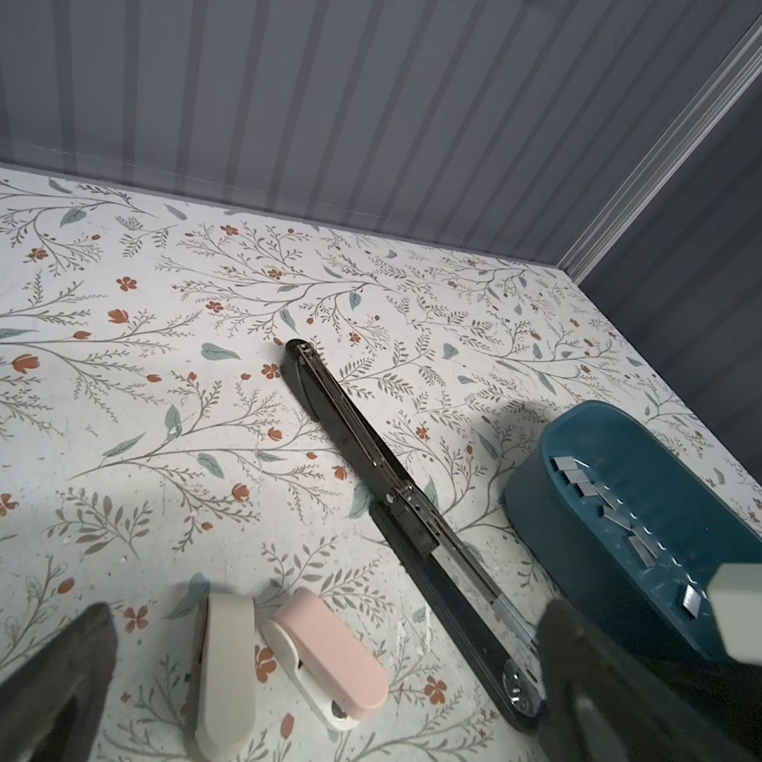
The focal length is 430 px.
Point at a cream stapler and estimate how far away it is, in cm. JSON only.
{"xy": [224, 665], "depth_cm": 19.1}
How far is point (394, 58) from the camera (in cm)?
48.0
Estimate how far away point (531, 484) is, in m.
0.318
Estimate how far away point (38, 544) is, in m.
0.226
